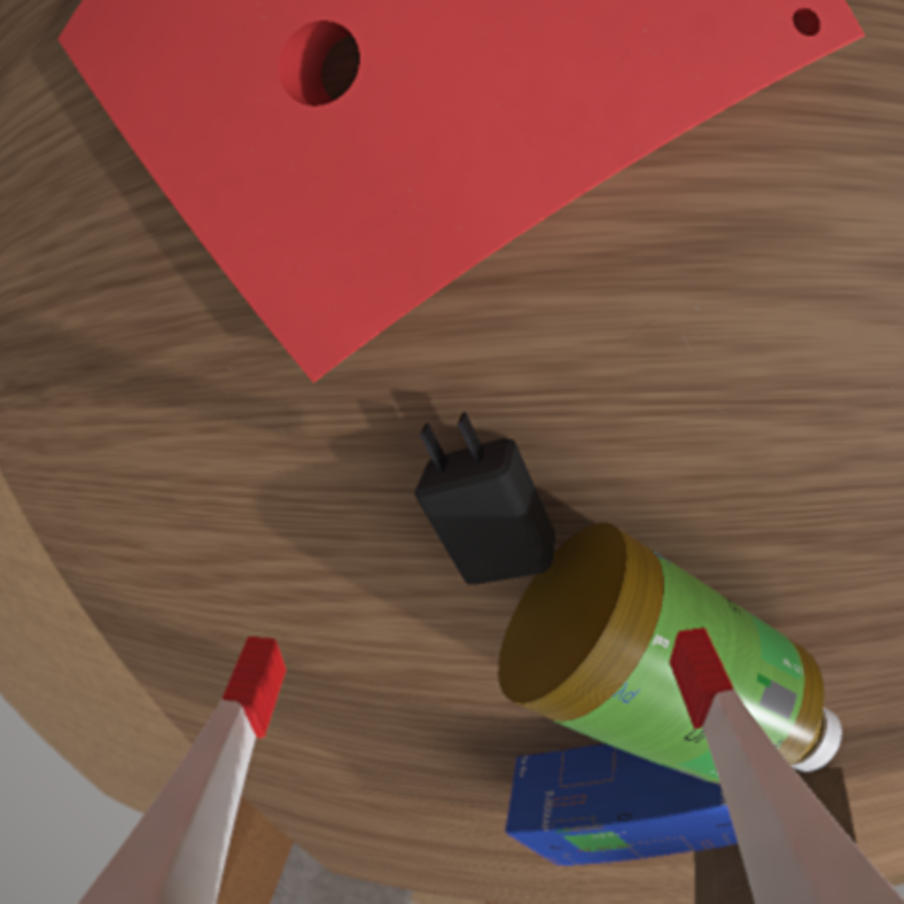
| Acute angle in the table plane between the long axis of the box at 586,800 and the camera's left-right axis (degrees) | 32 deg |
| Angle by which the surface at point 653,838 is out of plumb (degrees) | 90 deg |
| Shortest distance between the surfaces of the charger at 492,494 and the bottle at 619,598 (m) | 0.006 metres |
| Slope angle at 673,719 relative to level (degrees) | 19 deg |
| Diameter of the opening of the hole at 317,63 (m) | 0.022 metres |
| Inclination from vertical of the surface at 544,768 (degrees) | 0 deg |
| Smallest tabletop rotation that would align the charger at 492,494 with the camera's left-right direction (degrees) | 65 deg |
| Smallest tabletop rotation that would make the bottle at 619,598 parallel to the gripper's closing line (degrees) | 34 deg |
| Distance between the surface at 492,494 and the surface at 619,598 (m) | 0.048 metres |
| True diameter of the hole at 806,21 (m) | 0.007 metres |
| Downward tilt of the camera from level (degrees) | 55 deg |
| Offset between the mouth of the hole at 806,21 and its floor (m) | 0.007 metres |
